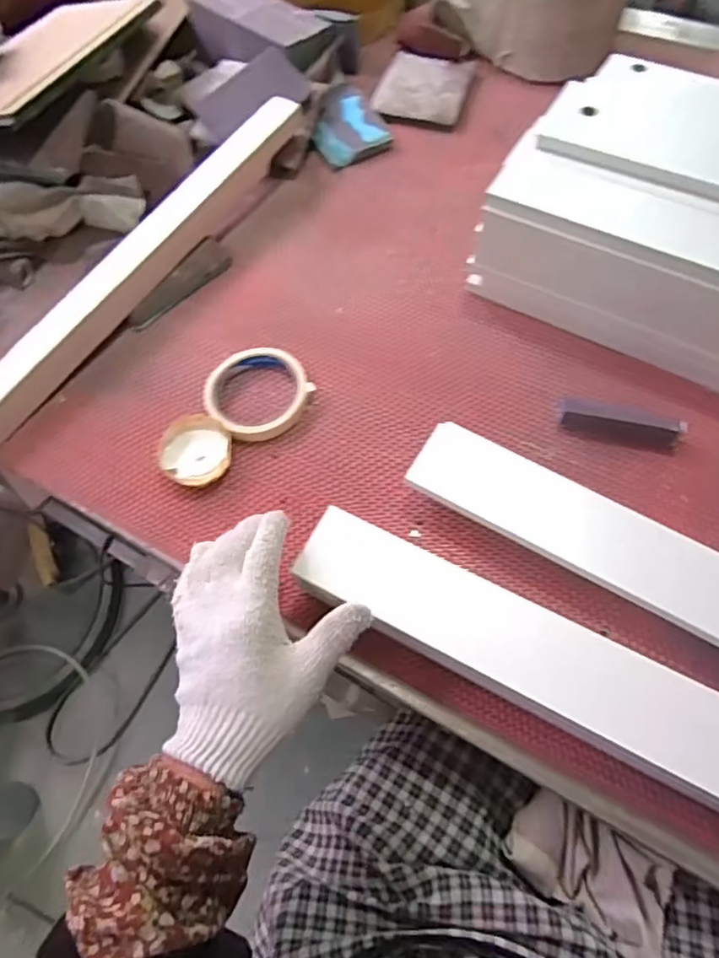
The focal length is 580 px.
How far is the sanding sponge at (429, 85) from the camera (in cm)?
72.3
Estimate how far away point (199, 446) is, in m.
0.510
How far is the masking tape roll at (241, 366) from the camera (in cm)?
53.9
